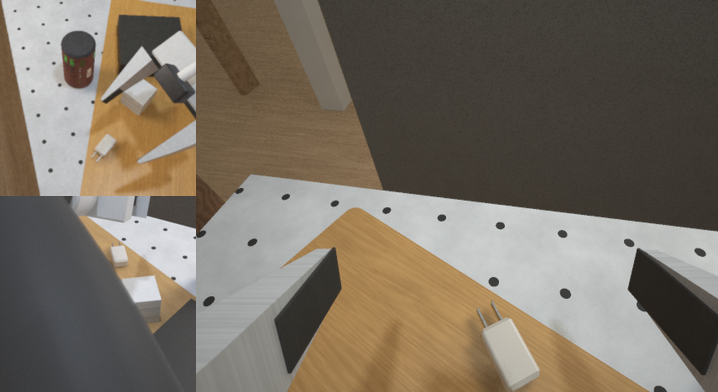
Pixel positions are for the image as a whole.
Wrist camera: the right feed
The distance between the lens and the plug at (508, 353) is 0.202 metres.
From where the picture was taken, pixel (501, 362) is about 0.199 metres away.
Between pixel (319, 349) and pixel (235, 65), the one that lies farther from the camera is pixel (235, 65).
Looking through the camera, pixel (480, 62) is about 0.475 metres away.
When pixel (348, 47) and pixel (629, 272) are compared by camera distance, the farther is pixel (348, 47).
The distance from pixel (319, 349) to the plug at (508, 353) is 0.142 metres.
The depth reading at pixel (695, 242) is 0.271 metres.
